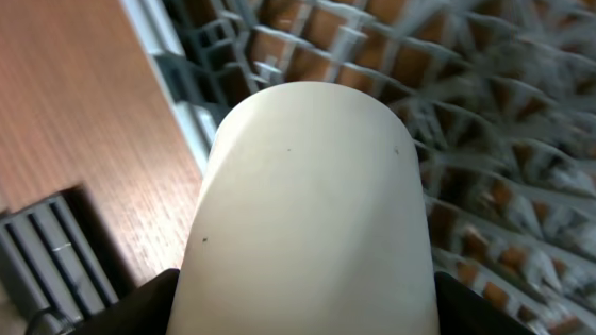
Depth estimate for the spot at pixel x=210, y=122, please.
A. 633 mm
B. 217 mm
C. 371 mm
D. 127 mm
B. 217 mm

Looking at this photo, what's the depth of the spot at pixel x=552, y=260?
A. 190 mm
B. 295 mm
B. 295 mm

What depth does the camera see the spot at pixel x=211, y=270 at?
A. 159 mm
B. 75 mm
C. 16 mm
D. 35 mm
B. 75 mm

